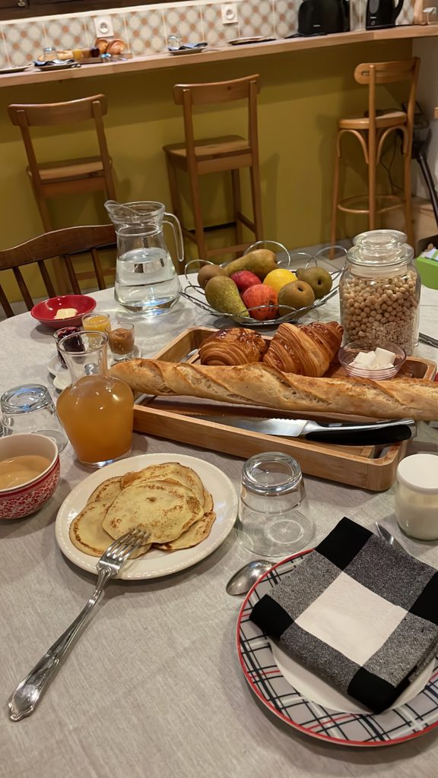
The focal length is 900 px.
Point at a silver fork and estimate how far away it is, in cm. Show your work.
Location: (67, 639)
Opposite edges: (12, 719), (137, 529)
Apparent span = √((137 - 12)² + (719 - 529)²) = 227 px
True span ≈ 22.0 cm
Depth = focal length × true span / apparent span = 900 × 22.0 / 227 = 87.2 cm
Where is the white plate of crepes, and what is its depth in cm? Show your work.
Location: (150, 507)
Opposite edges: (55, 526), (236, 500)
Apparent span = √((236 - 55)² + (526 - 500)²) = 183 px
True span ≈ 20.2 cm
Depth = focal length × true span / apparent span = 900 × 20.2 / 183 = 99.3 cm
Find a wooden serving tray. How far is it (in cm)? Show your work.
Location: (251, 444)
Opposite edges: (134, 406), (403, 455)
Apparent span = √((403 - 134)² + (455 - 406)²) = 273 px
True span ≈ 33.8 cm
Depth = focal length × true span / apparent span = 900 × 33.8 / 273 = 111.4 cm
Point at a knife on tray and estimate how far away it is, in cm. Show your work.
Location: (323, 430)
Opposite edges: (195, 416), (414, 434)
Apparent span = √((414 - 195)² + (434 - 416)²) = 220 px
True span ≈ 25.8 cm
Depth = focal length × true span / apparent span = 900 × 25.8 / 220 = 105.5 cm
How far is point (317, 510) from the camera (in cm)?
101.3
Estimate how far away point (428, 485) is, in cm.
92.8
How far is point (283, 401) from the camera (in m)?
1.120
